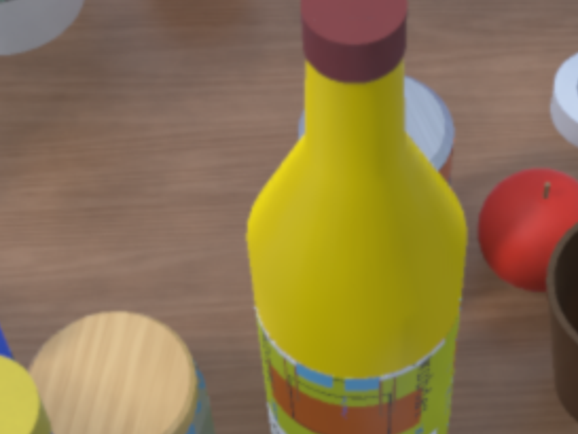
Guess how far the surface at (513,13) is from the lens.
About 79.5 cm.

Would the surface at (308,322) be more than 20 cm from the camera in this shot? True or false?
True.

Does the surface at (339,272) sit beyond the 90 cm mark from the camera? True or false?
False.

